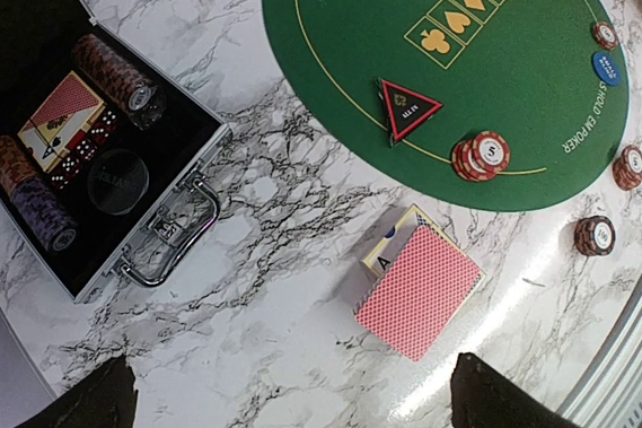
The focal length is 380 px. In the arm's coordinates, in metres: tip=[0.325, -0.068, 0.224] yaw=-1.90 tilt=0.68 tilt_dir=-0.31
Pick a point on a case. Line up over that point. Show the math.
Case: at (6, 16)
Spot straight below the gripper: (297, 315)
Error right in the picture ≈ -0.240 m
Error up in the picture ≈ 0.231 m
Picture right, in the arm's axes = (cos(yaw), sin(yaw)) = (cos(-1.90), sin(-1.90)) = (-0.323, -0.946)
Picture up, in the arm's axes = (-sin(yaw), cos(yaw)) = (0.946, -0.323)
Move = error right * picture right + error up * picture up = -0.240 * (-0.323, -0.946) + 0.231 * (0.946, -0.323) = (0.296, 0.152) m
New position = tip + move = (0.325, -0.068) + (0.296, 0.152) = (0.621, 0.084) m
Distance to move = sqrt(0.296^2 + 0.152^2) = 0.333 m
Lined up already (within 0.02 m)? 0.333 >= 0.02, so no
